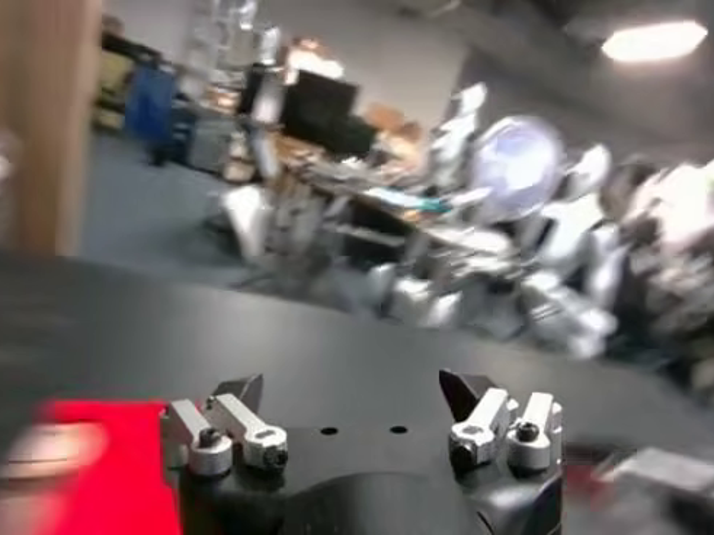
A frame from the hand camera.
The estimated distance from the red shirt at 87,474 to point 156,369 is 0.5 feet.
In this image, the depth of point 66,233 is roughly 3.1 feet.
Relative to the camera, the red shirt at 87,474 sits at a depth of 0.9 feet.
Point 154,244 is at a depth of 10.0 feet.
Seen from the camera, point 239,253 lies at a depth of 11.2 feet.
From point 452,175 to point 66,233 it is 8.0 feet.
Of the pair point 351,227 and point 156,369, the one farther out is point 351,227.
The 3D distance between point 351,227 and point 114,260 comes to 7.0 feet.
